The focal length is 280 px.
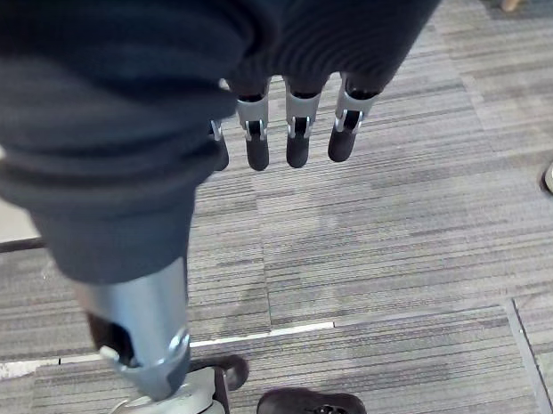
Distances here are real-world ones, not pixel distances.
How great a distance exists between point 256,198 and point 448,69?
1.563ft

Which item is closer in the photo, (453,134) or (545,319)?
(545,319)

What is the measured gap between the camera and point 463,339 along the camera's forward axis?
43.1 centimetres

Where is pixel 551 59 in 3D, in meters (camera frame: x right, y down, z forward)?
(0.561, -0.301, 0.599)

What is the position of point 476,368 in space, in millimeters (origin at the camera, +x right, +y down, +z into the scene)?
(295, 238, 416)

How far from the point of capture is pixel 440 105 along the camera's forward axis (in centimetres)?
58.1

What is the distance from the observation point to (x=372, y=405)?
0.411 metres

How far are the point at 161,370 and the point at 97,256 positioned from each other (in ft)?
0.124

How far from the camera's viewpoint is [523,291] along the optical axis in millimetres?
449

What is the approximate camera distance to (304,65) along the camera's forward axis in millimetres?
79

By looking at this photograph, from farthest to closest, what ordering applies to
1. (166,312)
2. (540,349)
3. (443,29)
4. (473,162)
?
1. (443,29)
2. (473,162)
3. (540,349)
4. (166,312)

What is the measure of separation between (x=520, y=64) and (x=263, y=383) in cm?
78.2

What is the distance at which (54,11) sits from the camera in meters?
0.038

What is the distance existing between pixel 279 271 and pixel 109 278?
0.443 m

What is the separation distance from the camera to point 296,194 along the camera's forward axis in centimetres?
53.2

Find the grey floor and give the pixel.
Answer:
[367, 243]

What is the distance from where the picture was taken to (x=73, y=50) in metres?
0.037

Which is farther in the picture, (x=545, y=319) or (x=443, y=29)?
(x=443, y=29)
